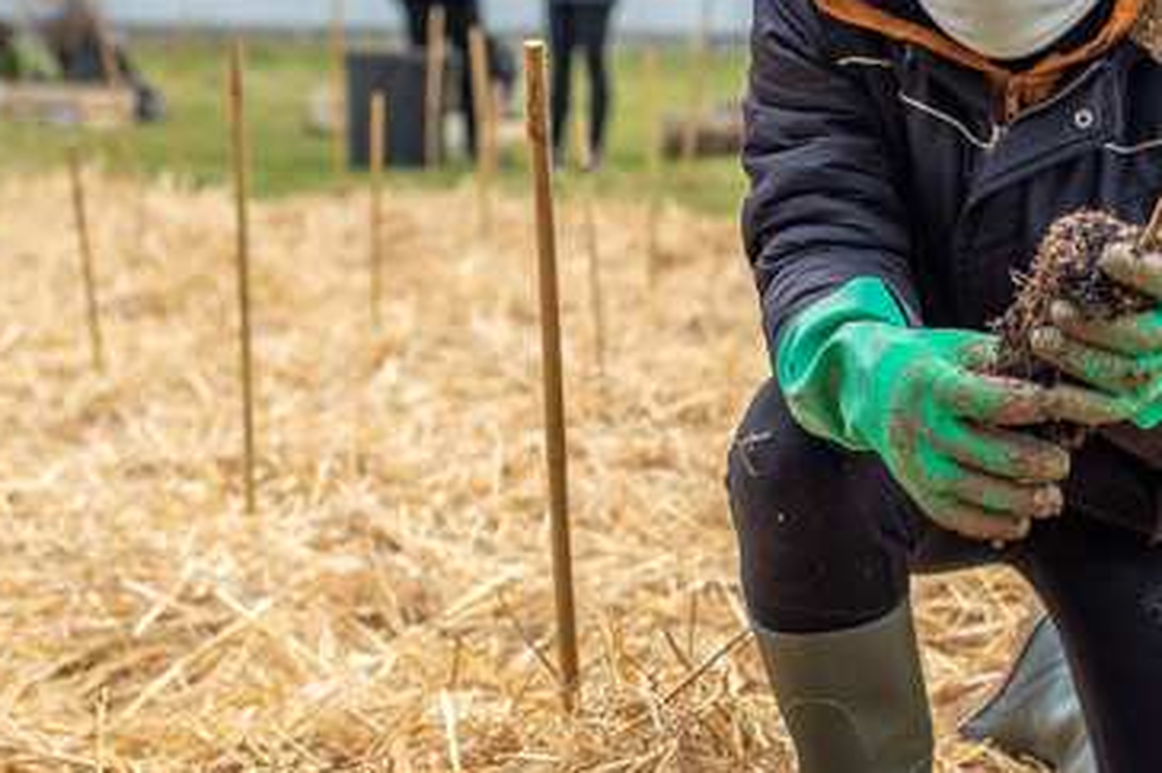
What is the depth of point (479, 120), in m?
4.363
